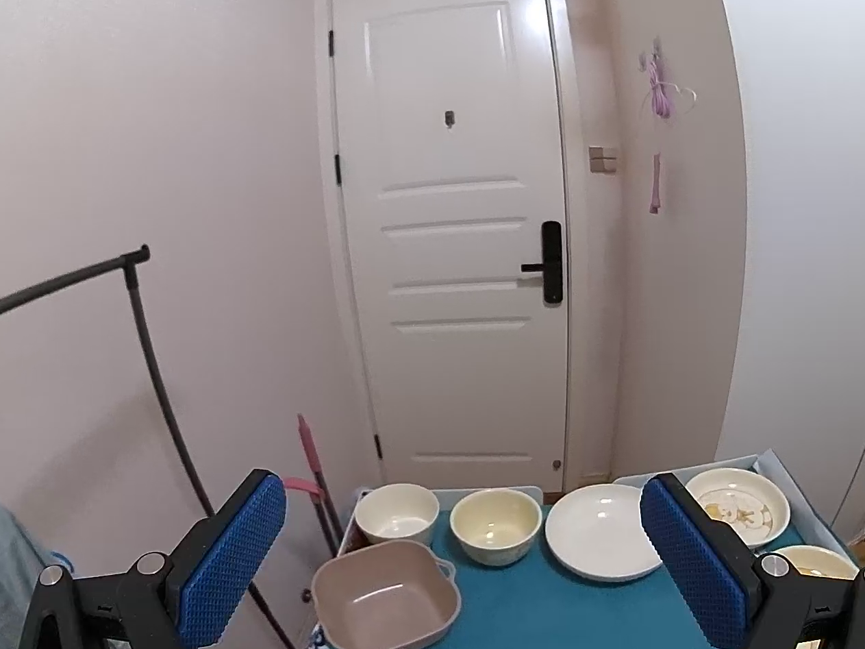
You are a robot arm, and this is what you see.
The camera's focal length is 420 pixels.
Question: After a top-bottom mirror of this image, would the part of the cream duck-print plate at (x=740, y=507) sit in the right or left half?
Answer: right

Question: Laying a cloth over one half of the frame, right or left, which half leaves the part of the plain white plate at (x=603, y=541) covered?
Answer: right

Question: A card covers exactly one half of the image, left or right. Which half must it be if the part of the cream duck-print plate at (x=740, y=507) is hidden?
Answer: right

